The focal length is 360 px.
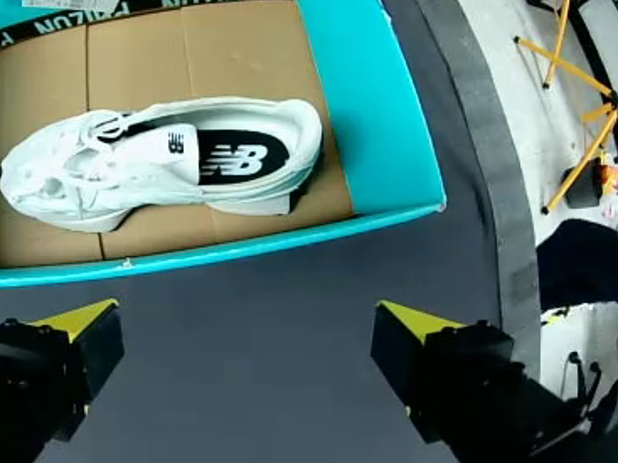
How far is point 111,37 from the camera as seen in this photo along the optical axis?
0.30 m

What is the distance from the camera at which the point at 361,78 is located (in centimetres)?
27.7

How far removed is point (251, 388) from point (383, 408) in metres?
0.16

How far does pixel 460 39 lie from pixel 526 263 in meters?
0.34

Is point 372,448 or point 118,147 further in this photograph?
point 372,448

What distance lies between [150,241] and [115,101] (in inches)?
5.93

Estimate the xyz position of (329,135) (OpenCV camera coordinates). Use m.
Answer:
(0.022, -0.099, 0.359)

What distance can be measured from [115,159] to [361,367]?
0.32 metres

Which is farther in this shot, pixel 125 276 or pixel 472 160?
pixel 472 160

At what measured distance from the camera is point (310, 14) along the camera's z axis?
13.04 inches

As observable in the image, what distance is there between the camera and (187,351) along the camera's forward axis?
12.58 inches

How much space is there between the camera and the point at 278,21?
352 mm

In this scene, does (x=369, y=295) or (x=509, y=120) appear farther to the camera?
(x=509, y=120)

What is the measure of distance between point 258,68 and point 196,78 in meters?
0.07

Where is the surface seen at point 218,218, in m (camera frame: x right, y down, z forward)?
(-0.085, -0.012, 0.326)

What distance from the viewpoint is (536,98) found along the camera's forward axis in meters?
1.52

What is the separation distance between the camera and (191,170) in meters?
0.24

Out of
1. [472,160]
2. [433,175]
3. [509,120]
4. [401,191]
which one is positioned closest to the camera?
[433,175]

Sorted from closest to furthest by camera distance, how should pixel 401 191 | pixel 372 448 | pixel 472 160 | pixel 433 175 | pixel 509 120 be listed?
pixel 433 175 < pixel 401 191 < pixel 372 448 < pixel 472 160 < pixel 509 120

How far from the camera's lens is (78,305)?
291mm

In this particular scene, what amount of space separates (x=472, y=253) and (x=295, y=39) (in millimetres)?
332

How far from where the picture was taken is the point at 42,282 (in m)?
0.16

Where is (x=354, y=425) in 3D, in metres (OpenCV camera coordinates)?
(0.060, 0.223, 0.362)
